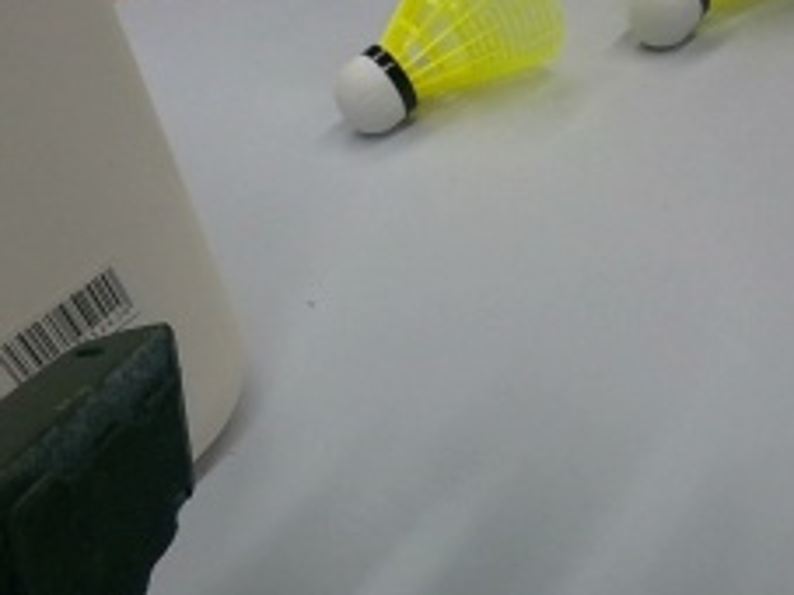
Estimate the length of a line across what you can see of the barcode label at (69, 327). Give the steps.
Actual size ≈ 2.4 cm
Endpoints: (6, 370), (126, 290)
Apparent size = √((126 - 6)² + (370 - 290)²) = 144 px
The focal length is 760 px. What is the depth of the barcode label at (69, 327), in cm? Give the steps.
Depth = focal length · actual size / apparent size = 760 · 2.4 / 144 = 12.7 cm
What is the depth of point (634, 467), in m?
0.166
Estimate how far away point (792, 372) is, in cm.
17.8
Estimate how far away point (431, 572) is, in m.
0.155
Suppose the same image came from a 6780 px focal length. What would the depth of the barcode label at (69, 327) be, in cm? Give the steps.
Depth = focal length · actual size / apparent size = 6780 · 2.4 / 144 = 113.0 cm
